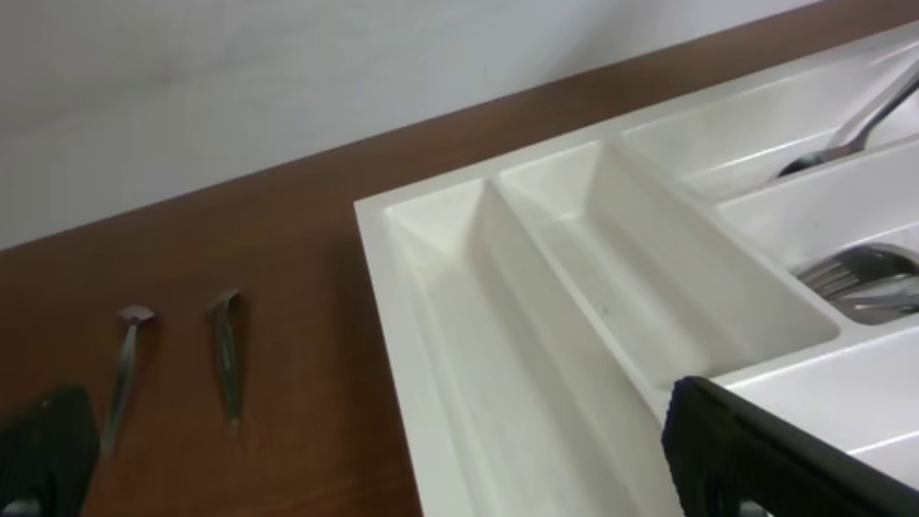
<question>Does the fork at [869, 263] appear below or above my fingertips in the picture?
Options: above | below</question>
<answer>above</answer>
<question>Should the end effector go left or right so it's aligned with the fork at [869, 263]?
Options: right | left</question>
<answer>right</answer>
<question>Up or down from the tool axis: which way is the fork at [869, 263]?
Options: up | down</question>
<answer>down</answer>
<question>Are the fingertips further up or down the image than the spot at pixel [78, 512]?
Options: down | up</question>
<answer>up</answer>
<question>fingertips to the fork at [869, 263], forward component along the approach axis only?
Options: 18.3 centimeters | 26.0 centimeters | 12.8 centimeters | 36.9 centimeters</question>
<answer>18.3 centimeters</answer>
